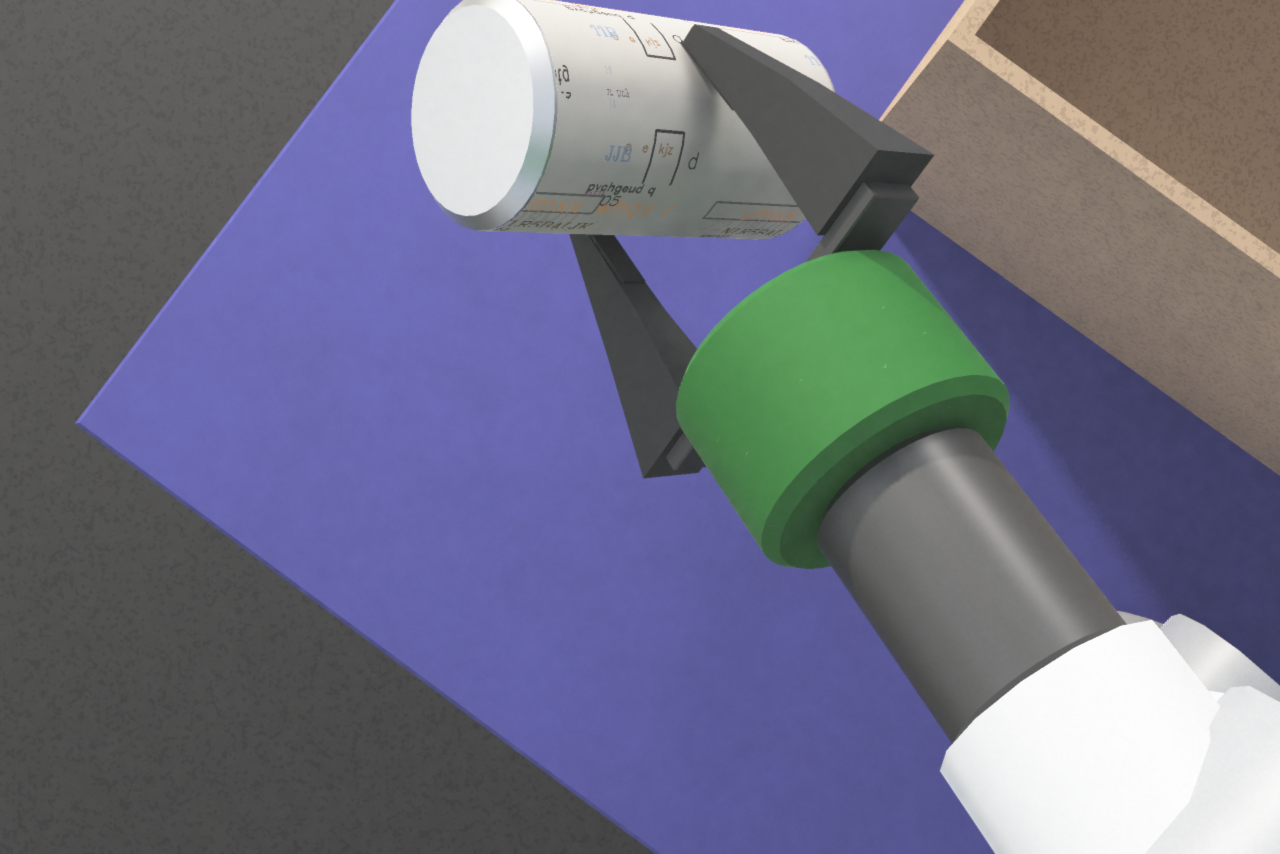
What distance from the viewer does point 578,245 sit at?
508 millimetres

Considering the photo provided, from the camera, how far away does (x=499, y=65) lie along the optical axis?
1.446ft

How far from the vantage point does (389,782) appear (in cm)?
153.4

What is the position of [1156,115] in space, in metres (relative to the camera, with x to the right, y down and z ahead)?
(0.241, -0.145, 0.755)

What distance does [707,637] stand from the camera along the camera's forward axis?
746mm

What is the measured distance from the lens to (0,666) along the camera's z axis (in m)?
1.528

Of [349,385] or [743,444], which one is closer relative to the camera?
[743,444]

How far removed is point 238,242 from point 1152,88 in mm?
430

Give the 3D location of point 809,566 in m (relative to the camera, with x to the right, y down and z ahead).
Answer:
(0.046, 0.038, 0.438)

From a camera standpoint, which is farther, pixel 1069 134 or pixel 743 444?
pixel 1069 134

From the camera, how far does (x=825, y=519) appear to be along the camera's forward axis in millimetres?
410

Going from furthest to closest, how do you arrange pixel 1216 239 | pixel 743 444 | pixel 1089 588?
pixel 1216 239, pixel 743 444, pixel 1089 588

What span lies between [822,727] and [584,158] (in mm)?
384

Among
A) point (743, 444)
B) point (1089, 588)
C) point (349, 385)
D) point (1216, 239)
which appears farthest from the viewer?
point (349, 385)

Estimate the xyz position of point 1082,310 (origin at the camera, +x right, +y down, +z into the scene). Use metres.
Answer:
(0.196, -0.052, 0.719)

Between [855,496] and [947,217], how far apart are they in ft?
1.154

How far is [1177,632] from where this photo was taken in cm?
63.7

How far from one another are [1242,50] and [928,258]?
176 millimetres

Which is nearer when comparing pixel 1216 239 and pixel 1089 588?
pixel 1089 588

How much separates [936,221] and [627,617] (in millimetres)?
231

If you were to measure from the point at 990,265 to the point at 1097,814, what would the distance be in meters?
0.435

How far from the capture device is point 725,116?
1.549 ft

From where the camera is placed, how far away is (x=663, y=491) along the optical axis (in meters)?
0.748
